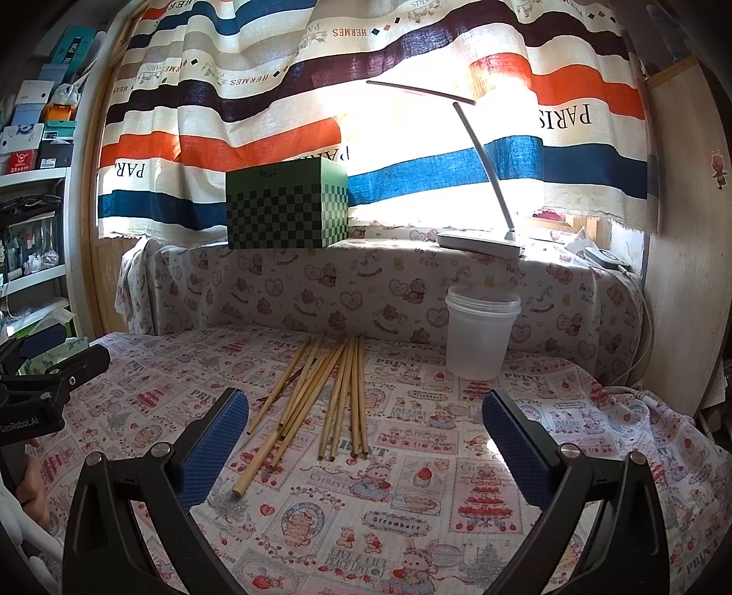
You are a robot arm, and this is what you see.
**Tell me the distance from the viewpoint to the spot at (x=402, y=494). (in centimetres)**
17.0 centimetres.

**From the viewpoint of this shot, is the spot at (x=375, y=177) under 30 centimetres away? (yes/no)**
No.

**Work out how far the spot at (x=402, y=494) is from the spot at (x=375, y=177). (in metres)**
0.493 metres.

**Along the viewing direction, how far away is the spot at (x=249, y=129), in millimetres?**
414 millimetres.

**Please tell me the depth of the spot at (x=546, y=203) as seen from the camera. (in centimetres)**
37.8 centimetres.

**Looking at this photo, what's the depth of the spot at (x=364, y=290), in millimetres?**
419 millimetres.

